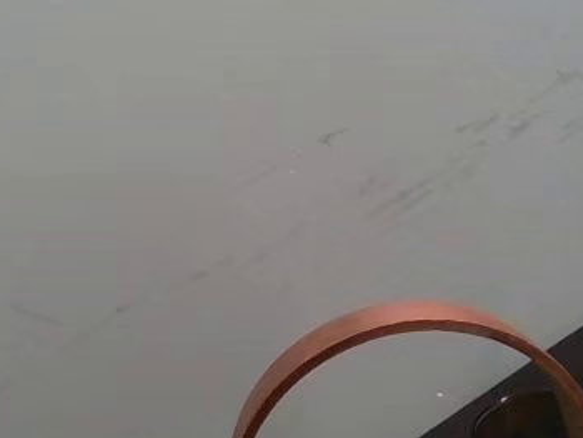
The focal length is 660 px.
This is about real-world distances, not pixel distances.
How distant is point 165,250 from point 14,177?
0.098 m

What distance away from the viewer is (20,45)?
359mm

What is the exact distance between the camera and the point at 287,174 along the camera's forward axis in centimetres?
42.1

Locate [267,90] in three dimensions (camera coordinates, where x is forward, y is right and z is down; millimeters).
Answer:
(409, -15, -77)

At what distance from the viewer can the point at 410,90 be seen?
442 millimetres

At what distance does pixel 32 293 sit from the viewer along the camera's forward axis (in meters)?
0.380

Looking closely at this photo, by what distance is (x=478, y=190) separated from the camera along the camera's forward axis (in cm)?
46.9

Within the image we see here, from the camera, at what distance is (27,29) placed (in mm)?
358

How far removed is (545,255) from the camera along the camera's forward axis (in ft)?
1.619

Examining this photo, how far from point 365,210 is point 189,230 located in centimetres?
11.8

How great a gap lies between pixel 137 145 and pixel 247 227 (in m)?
0.085

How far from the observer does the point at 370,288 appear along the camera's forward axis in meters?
0.454

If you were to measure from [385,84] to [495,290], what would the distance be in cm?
17.0

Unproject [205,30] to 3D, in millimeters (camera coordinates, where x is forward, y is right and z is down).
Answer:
(391, -50, -109)

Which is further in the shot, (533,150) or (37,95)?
(533,150)

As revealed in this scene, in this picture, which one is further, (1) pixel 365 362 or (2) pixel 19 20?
(1) pixel 365 362

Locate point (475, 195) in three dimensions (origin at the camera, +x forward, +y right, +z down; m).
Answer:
(0.469, 0.125, -0.015)

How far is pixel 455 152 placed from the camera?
0.459 metres

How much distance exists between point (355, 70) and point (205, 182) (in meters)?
0.117

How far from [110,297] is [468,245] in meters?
0.247
